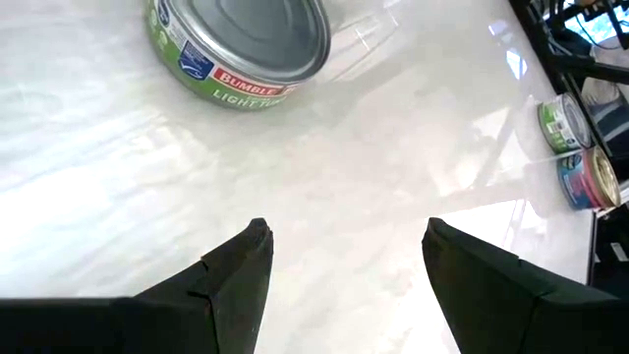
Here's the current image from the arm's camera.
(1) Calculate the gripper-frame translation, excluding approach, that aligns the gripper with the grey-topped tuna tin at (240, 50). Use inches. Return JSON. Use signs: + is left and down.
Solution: {"left_in": 1.7, "down_in": -2.4}
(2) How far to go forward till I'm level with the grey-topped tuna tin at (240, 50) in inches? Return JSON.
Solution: {"result_in": 2.0}
